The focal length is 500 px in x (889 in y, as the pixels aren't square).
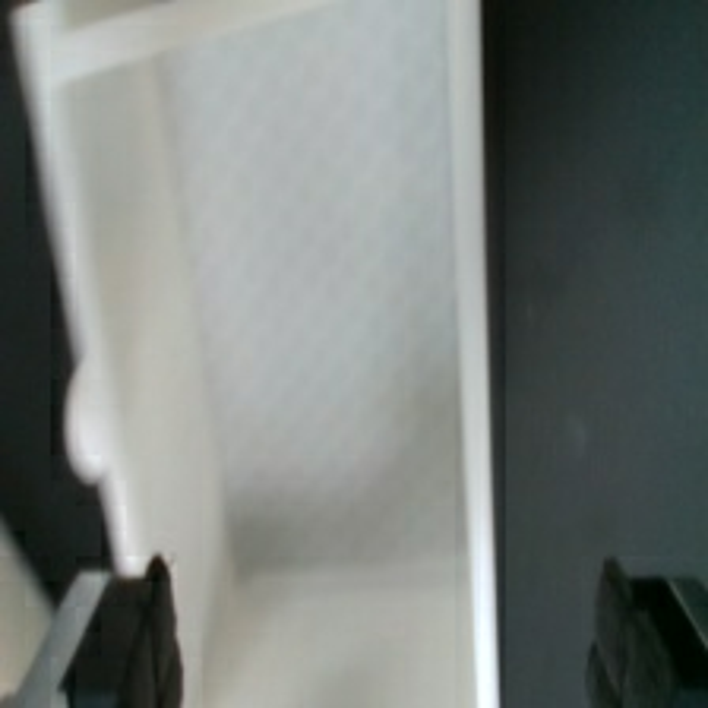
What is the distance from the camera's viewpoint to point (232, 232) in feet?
0.471

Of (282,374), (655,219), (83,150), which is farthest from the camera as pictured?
(282,374)

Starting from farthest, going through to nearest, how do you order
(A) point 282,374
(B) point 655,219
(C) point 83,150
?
(A) point 282,374 > (B) point 655,219 > (C) point 83,150

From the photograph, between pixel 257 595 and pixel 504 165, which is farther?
pixel 257 595

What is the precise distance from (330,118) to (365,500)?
67 mm

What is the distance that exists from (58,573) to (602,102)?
195mm

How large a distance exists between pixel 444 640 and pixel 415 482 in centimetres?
2.8

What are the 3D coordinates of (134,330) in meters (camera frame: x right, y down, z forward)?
(-0.053, -0.002, 0.117)

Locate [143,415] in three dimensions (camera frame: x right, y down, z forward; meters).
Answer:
(-0.051, 0.009, 0.119)

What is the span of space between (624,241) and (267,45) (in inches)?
3.89

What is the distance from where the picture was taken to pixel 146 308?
0.123 metres

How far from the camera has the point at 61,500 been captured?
173 mm

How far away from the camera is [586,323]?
0.138 metres

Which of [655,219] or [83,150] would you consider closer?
[83,150]

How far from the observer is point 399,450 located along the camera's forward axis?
15.2 centimetres

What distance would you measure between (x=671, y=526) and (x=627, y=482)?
16 millimetres

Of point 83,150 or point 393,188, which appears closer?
point 83,150

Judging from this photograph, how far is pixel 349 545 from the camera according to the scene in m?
0.161

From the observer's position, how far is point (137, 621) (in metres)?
0.075

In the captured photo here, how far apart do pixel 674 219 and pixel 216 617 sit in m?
0.141

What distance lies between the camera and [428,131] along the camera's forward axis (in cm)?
13.2

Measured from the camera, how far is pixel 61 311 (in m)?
0.157

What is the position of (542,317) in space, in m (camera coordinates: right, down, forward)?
(0.051, -0.005, 0.139)
